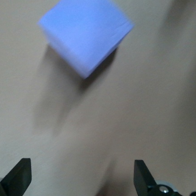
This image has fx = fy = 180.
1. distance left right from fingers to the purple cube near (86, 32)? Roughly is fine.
Right 3 millimeters.
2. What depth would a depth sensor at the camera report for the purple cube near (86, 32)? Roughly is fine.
~153 millimeters.
